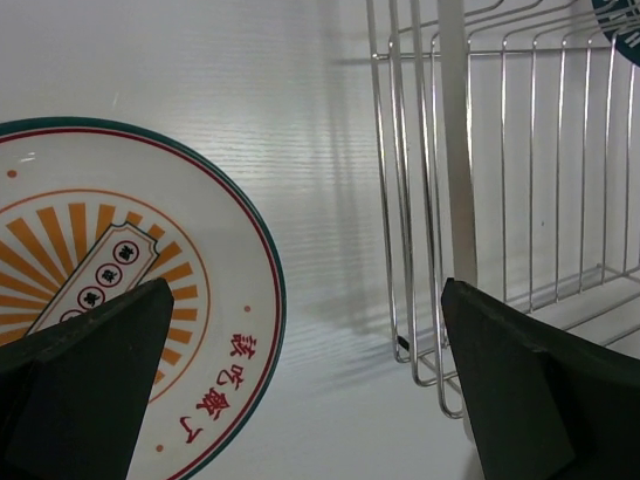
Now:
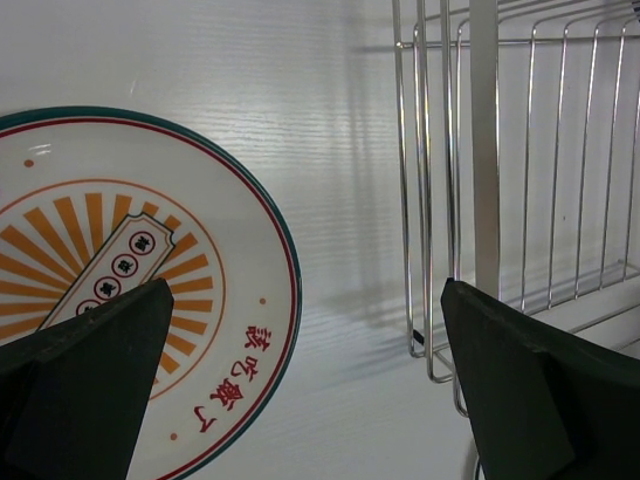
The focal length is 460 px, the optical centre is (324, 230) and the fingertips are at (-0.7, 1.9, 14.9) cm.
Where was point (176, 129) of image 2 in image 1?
[158, 138]
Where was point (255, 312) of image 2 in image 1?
[240, 319]
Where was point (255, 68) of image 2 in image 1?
[236, 80]
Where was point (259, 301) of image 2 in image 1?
[243, 309]
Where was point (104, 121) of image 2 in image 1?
[87, 131]
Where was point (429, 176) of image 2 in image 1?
[408, 184]
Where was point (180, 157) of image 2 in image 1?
[163, 166]
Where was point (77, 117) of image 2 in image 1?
[60, 128]
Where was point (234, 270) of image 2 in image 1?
[218, 278]
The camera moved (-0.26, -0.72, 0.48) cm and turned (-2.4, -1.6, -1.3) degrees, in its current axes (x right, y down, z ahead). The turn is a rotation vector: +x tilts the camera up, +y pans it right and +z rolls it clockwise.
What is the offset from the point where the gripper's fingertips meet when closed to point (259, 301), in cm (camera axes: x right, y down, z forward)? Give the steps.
In image 1: (243, 309)
Lens distortion: small
Corrected for the turn = (243, 309) rotated by (2.4, 1.6, 1.3) degrees = (255, 287)
Shift in y = 287 - 301 = -14 px
Pixels from centre = 287 - 230 = 57 px
Depth = (focal length * move down - pixels from centre * move ahead) / shift = (460 * (-0.72) - 57 * 0.48) / (-14) = (-331.2 - 27.36) / (-14) = -358.56 / (-14) = 25.6 cm
Right of the camera = (x - centre x) * depth / focal length = (259 - 324) * 25.6 / 460 = -3.6 cm
Down from the camera = (y - centre y) * depth / focal length = (301 - 230) * 25.6 / 460 = 4.0 cm
From the fingertips = (right, down, depth) - fingertips = (-3.6, 4.0, 25.6) - (-0.7, 1.9, 14.9) = (-2.9, 2.1, 10.7) cm
Between the fingers? no
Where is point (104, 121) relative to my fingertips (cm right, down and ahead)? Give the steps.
In image 1: (87, 131)
Lens distortion: small
Corrected for the turn = (87, 131) rotated by (2.4, 1.6, 1.3) degrees = (103, 107)
Shift in y = 107 - 121 = -14 px
Pixels from centre = 107 - 230 = -123 px
Depth = (focal length * move down - pixels from centre * move ahead) / shift = (460 * (-0.72) - (-123) * 0.48) / (-14) = (-331.2 - (-59.04)) / (-14) = -272.16 / (-14) = 19.4 cm
Right of the camera ~ -9.4 cm
Down from the camera ~ -4.7 cm
From the fingertips = (right, down, depth) - fingertips = (-9.4, -4.7, 19.4) - (-0.7, 1.9, 14.9) = (-8.7, -6.6, 4.5) cm
Between the fingers? no
